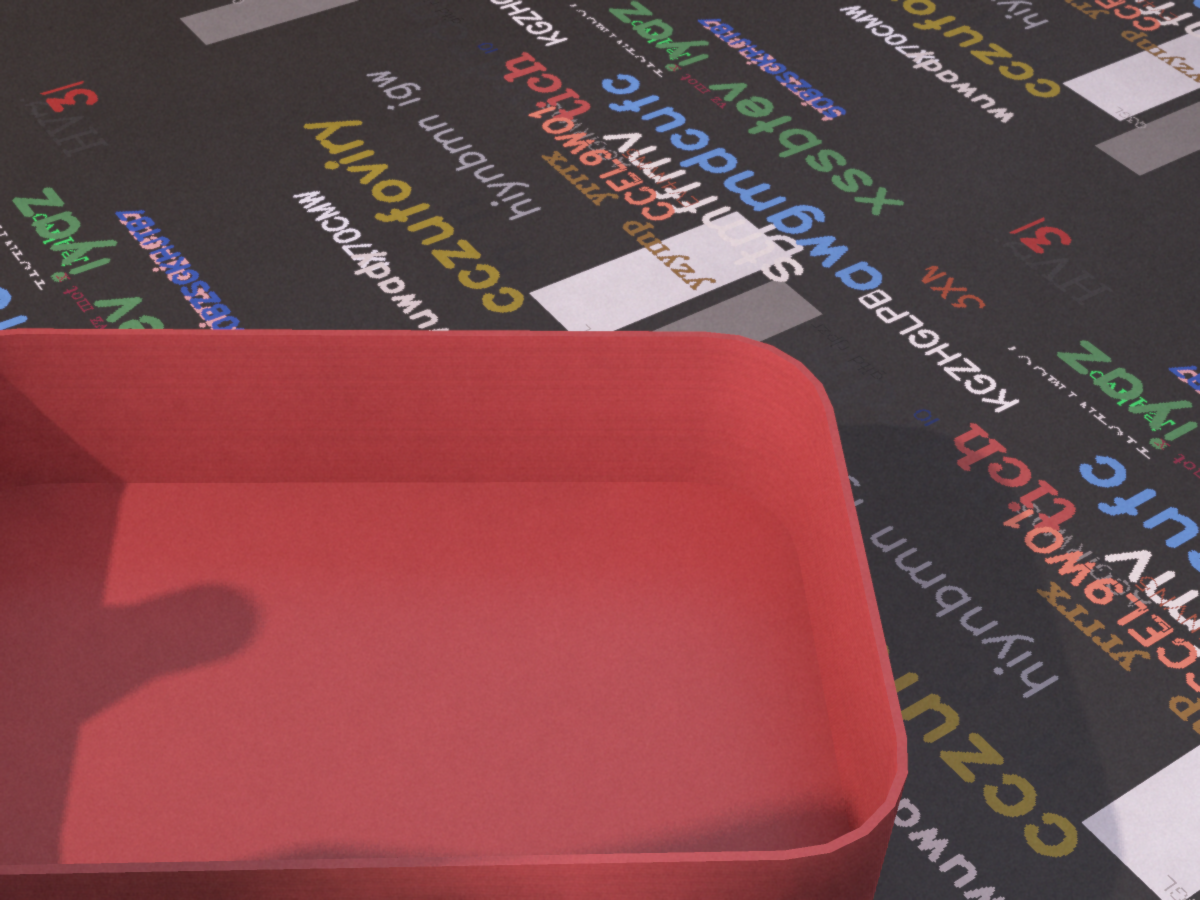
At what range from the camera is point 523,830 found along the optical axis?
21.44 inches

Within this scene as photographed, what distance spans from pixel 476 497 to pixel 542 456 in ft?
0.088

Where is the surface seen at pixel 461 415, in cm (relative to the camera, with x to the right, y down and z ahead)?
(-4.7, -1.2, 62.7)

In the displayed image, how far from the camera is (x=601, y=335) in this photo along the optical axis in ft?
1.992

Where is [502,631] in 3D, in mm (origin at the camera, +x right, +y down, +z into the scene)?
(-31, 58, 600)

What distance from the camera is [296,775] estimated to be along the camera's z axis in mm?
554

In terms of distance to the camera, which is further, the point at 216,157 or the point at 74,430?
the point at 216,157

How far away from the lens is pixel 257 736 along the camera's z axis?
0.564 meters

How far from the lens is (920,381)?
2.316ft

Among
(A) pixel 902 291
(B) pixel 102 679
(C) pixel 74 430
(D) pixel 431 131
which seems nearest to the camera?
(B) pixel 102 679

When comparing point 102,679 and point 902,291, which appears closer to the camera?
point 102,679

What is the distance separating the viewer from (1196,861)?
55.3 cm

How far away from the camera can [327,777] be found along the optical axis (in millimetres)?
554

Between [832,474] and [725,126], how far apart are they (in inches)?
11.50

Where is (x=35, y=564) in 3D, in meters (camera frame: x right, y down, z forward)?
(-0.185, 0.037, 0.610)

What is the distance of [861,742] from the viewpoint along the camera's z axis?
0.535 metres

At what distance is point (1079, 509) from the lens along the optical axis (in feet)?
2.165

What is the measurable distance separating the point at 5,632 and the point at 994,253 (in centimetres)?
41.7

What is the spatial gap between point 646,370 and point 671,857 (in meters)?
0.202

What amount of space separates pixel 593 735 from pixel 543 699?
0.021 meters

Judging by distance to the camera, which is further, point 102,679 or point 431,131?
point 431,131

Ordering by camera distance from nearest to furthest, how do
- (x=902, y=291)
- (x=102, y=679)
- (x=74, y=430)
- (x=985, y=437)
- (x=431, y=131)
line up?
(x=102, y=679) → (x=74, y=430) → (x=985, y=437) → (x=902, y=291) → (x=431, y=131)

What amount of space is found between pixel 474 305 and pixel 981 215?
0.223 m
